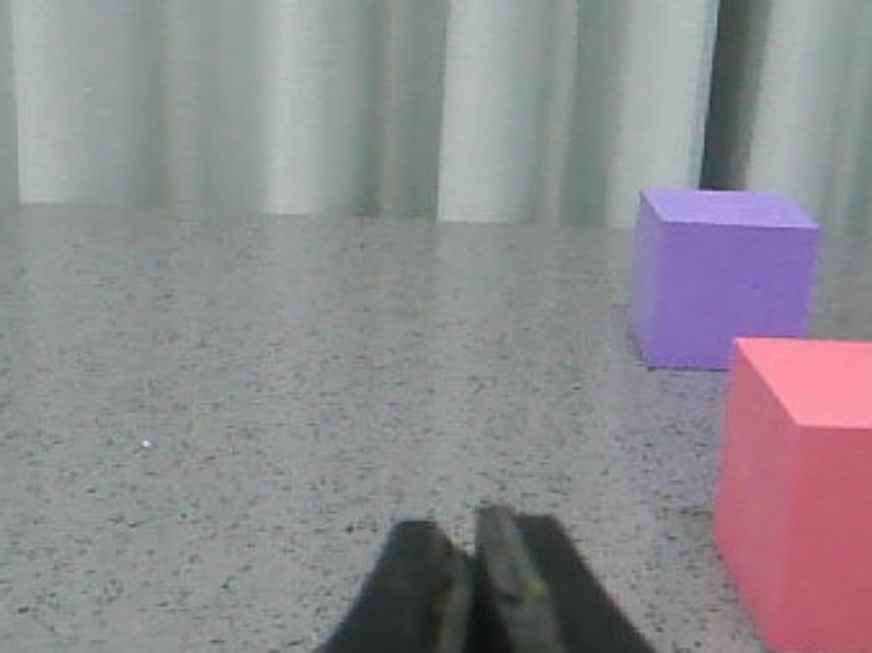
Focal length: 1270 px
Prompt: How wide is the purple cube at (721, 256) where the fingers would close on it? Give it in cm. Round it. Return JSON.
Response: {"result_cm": 7}

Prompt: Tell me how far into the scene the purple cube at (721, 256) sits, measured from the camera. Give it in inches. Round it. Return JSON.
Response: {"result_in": 19}

